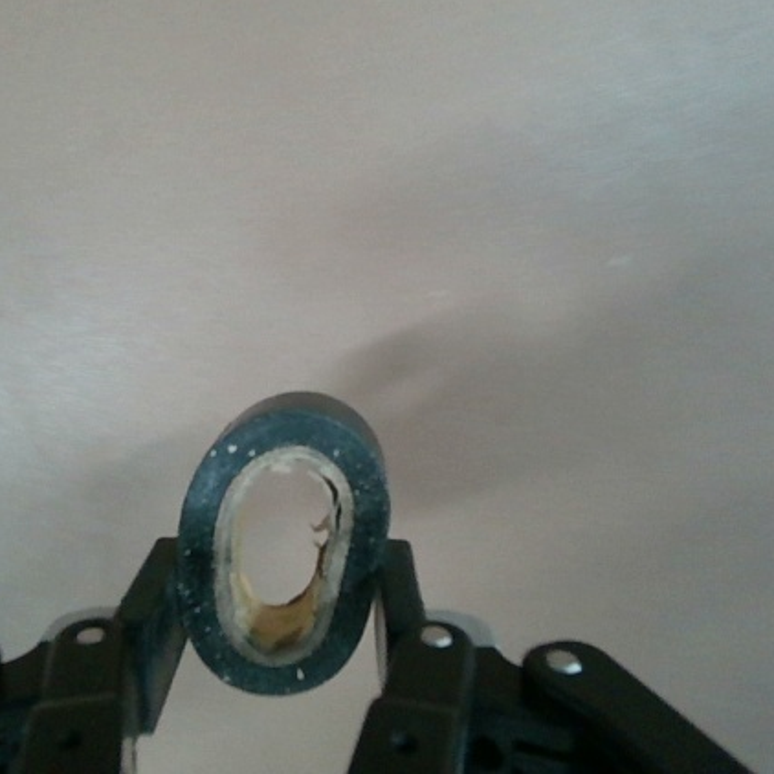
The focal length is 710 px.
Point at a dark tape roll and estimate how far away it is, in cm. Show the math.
Position in the image: (268, 650)
Edge pixels: (178, 543), (384, 543)
Apparent size = 384 - 178 = 206 px
Real size ≈ 4.2 cm
Depth = focal length * real size / apparent size = 710 * 4.2 / 206 = 14.5 cm
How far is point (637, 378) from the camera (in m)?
0.228
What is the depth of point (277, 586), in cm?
23.1
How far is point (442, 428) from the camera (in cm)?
22.8
